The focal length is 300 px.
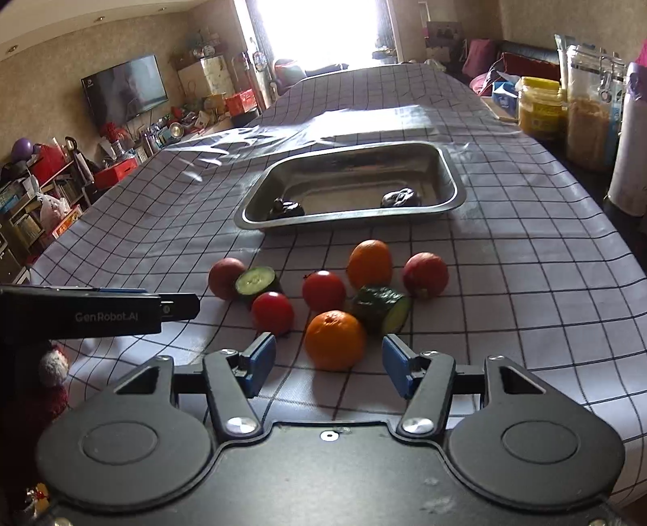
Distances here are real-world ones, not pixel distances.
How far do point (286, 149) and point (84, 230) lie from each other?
1.347ft

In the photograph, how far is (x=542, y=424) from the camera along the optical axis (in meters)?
0.047

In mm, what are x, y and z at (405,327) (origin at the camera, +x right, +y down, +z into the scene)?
(55, 46, 216)

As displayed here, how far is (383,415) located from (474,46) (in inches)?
155.81

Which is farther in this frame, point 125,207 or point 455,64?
point 455,64

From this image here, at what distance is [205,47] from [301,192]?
4.495 meters

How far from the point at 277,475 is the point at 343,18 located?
4.945 metres

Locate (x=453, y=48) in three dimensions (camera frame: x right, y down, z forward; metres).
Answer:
(1.687, -2.996, 3.135)

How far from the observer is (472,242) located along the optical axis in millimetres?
265

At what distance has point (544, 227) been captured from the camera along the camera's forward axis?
10.18 inches

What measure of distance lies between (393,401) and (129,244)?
1.500 ft

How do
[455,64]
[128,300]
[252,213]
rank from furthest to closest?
[455,64], [252,213], [128,300]

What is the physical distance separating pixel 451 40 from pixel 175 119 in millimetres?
3918

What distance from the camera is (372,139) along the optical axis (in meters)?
0.494

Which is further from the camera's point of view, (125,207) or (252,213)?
(125,207)

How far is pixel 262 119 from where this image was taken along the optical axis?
82.3 centimetres

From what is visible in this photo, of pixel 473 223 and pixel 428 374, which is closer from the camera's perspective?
pixel 428 374

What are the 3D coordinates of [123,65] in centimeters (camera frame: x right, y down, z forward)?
(-240.0, -229.9, 226.2)

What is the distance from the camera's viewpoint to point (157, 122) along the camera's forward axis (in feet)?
9.931

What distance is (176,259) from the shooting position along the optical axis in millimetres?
356

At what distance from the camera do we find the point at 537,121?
39.3 centimetres

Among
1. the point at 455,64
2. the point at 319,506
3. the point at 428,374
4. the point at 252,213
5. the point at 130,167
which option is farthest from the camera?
the point at 455,64

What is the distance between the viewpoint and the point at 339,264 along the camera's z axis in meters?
0.283
